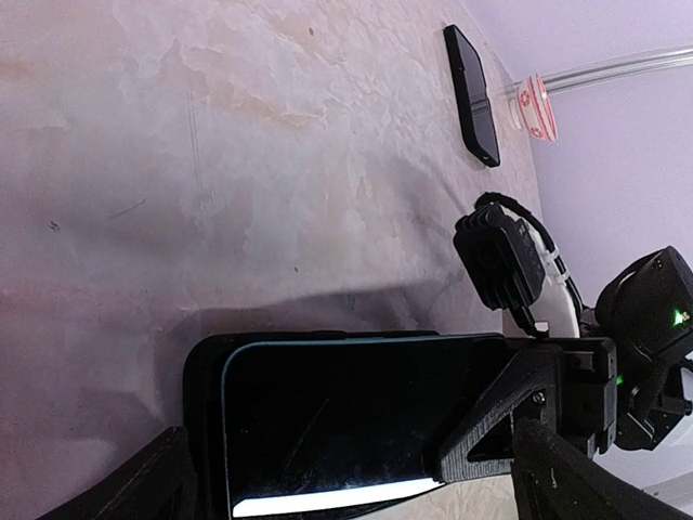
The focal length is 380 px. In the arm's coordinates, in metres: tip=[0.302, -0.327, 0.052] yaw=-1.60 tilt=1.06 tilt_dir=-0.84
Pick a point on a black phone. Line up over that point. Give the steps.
Black phone: pixel (474, 113)
Going straight down, the gripper lands at: (280, 433)
Gap right in the image ≈ 0.226 m
Gap up in the image ≈ 0.227 m
Image right, in the arm's axes = (cos(yaw), sin(yaw)) = (cos(-1.60), sin(-1.60)) = (-0.029, -1.000)
Image up, in the arm's axes = (-sin(yaw), cos(yaw)) = (1.000, -0.029)
Move = gap right · image right + gap up · image up = 0.226 · (-0.029, -1.000) + 0.227 · (1.000, -0.029) = (0.220, -0.233) m
New position = tip + move = (0.302, -0.327) + (0.220, -0.233) = (0.522, -0.560) m
Length of the move = √(0.220² + (-0.233)²) = 0.320 m
Already lined up (within 0.02 m)? 0.320 ≥ 0.02, so no
